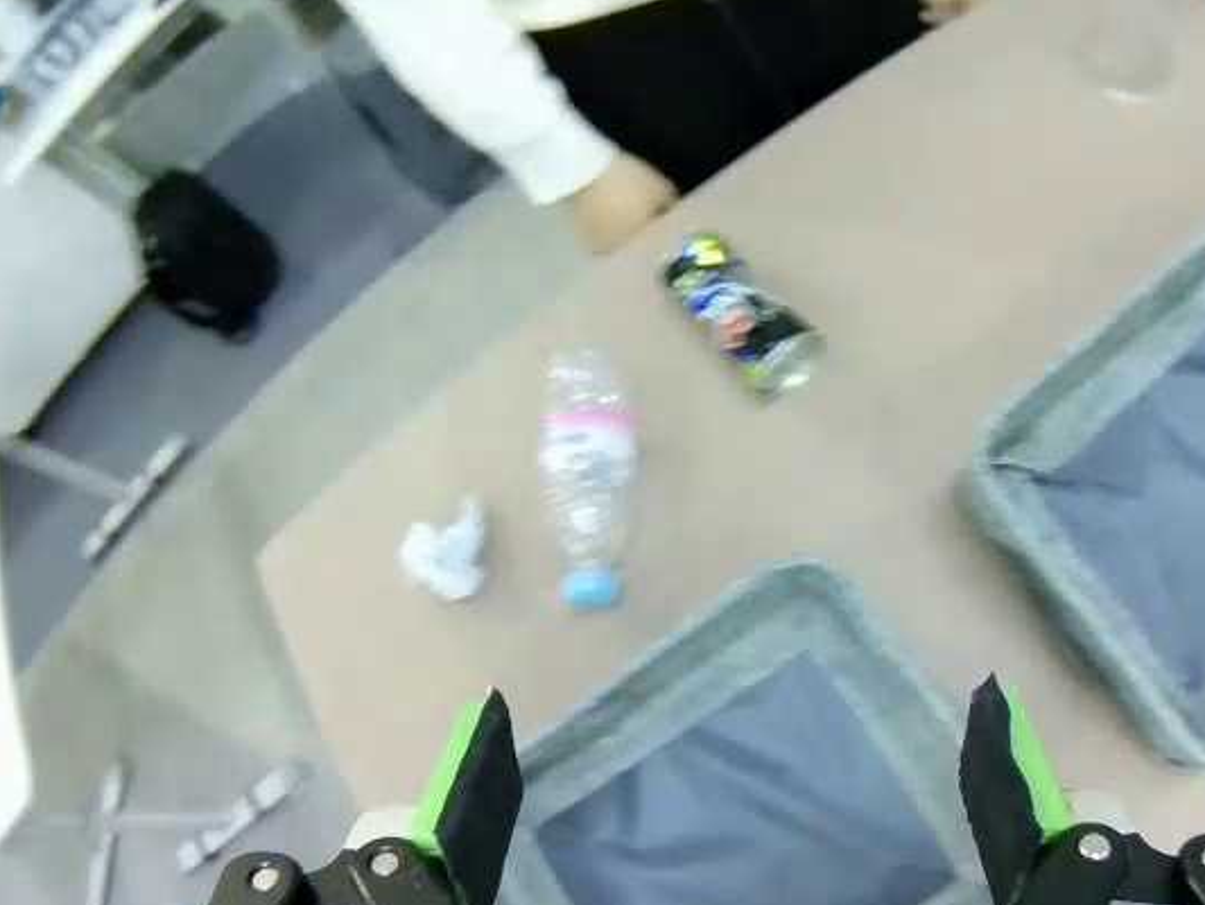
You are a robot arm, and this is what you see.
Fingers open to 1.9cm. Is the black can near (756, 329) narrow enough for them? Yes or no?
No.

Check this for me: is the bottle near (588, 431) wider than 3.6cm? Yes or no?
Yes.

